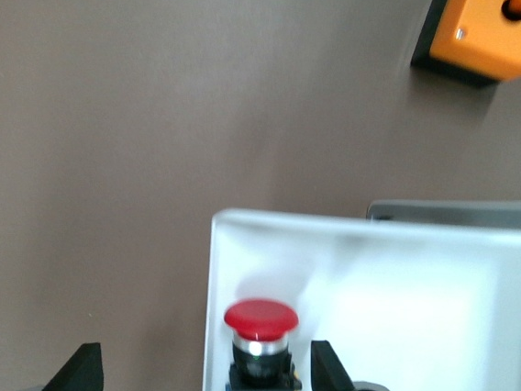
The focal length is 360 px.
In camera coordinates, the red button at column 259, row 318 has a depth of 7 inches.
